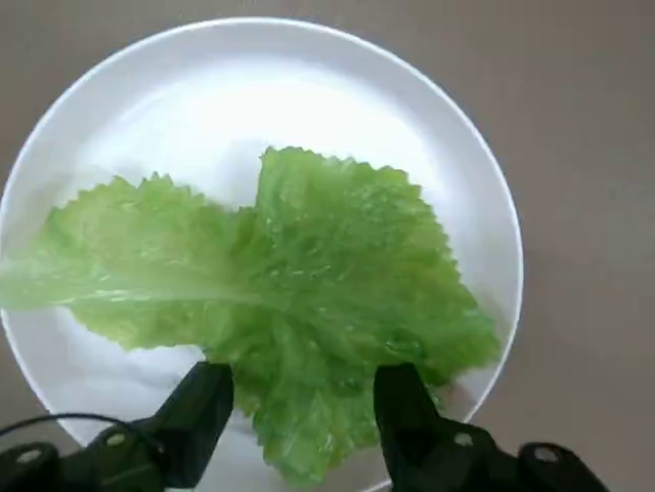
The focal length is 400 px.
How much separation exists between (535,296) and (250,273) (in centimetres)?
11.9

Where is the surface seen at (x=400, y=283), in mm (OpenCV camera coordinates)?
(25, 12, 139)

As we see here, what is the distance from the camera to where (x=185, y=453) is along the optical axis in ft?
0.323

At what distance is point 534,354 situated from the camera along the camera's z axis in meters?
0.173

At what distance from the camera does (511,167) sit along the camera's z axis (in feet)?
0.499

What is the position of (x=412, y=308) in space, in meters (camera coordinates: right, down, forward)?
(0.029, 0.020, 0.139)

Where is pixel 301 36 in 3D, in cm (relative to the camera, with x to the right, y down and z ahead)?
(-0.9, -6.5, 12.0)

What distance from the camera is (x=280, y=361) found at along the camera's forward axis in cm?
14.1

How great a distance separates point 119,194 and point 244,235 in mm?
43

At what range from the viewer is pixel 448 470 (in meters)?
0.086

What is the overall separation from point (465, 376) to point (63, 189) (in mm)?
158

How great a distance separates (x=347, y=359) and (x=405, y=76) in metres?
0.096

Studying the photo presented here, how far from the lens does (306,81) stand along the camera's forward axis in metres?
0.131

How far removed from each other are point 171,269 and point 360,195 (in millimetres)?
71

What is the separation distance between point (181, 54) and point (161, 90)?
13 millimetres

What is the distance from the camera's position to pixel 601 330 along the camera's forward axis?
17.2 cm

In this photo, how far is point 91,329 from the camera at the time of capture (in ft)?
0.456

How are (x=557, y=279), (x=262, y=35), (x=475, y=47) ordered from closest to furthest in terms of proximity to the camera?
(x=262, y=35), (x=475, y=47), (x=557, y=279)

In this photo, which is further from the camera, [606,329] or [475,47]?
[606,329]

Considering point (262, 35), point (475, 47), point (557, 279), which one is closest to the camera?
point (262, 35)

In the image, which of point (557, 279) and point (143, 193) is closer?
point (143, 193)

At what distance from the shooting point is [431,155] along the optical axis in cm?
14.0

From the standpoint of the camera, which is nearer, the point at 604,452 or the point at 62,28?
the point at 62,28
